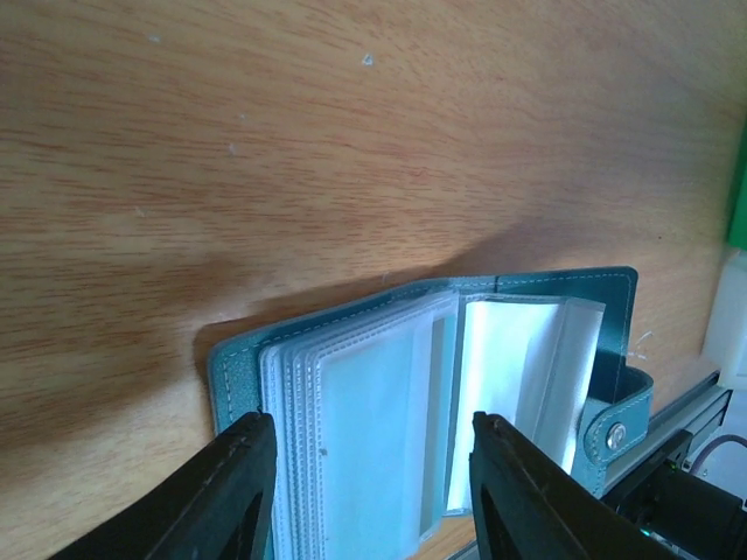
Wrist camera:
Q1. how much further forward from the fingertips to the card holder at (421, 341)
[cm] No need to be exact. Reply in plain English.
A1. Counting only the direction the gripper points, the card holder at (421, 341) is ahead of the jaw tips by 4 cm.

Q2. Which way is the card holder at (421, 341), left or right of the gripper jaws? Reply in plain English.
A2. To bring the tool in line with the card holder at (421, 341), nudge it right.

